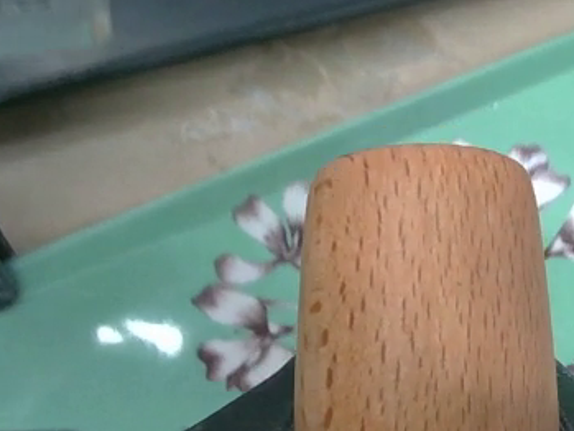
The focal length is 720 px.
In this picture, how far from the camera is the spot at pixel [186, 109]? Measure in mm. 314 mm.
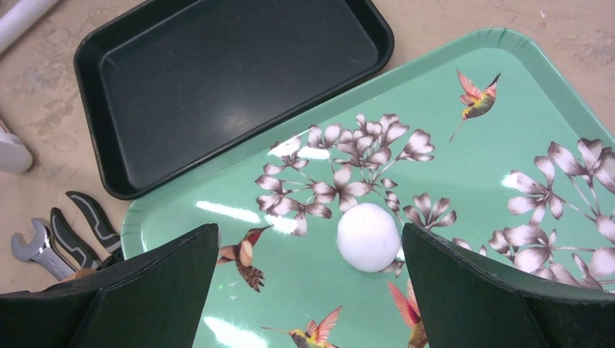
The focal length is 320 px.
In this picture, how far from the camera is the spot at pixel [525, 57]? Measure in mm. 296 mm.
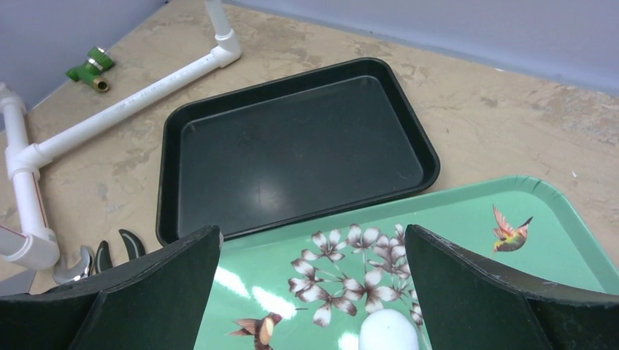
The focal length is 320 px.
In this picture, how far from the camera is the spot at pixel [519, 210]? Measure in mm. 340 mm.
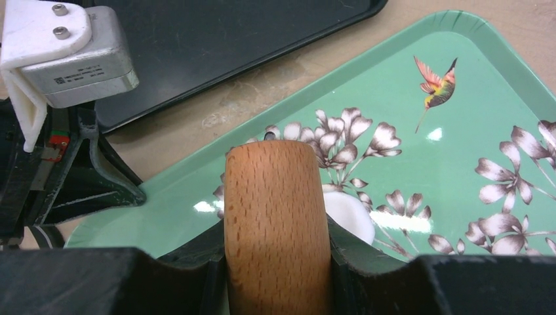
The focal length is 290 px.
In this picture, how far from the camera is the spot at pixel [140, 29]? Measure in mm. 311 mm.
